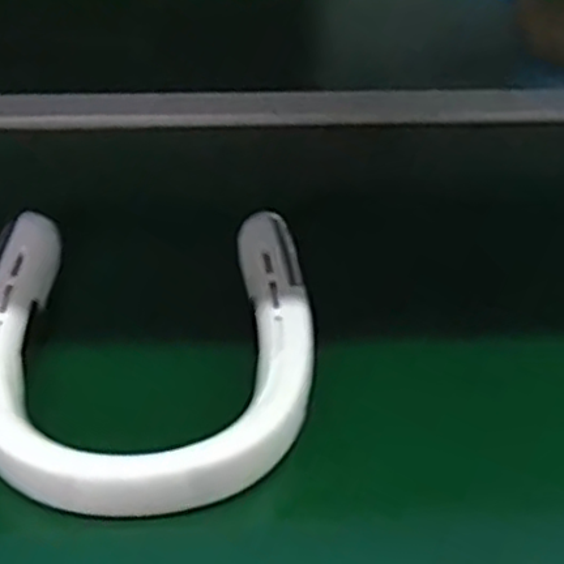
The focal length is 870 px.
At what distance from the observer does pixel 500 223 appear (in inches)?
52.32

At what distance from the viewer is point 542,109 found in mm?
792

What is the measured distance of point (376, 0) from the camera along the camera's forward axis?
1716 mm

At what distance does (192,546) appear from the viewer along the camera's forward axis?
1.374 ft

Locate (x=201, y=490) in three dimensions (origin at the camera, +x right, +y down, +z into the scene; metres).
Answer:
(-0.040, 0.103, 0.430)

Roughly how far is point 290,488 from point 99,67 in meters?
0.87

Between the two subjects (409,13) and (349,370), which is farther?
(409,13)

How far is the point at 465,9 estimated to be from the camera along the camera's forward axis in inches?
67.52

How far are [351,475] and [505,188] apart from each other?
36.31 inches

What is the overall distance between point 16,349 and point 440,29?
57.18 inches

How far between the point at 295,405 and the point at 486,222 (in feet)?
3.10

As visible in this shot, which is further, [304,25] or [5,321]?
[304,25]

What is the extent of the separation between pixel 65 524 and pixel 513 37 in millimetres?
1537

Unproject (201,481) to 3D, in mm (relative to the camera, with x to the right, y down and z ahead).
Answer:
(-40, 98, 427)

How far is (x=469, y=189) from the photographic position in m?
1.35

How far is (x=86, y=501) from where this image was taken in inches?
16.32

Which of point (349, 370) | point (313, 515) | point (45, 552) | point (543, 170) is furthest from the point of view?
point (543, 170)

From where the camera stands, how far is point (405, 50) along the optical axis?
1760mm

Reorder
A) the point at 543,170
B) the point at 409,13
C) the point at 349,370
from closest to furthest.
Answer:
1. the point at 349,370
2. the point at 543,170
3. the point at 409,13

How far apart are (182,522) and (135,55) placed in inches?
35.06

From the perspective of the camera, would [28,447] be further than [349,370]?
No

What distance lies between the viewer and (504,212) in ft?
4.30

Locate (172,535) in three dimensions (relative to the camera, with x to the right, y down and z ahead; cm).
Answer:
(-5.3, 12.3, 42.0)
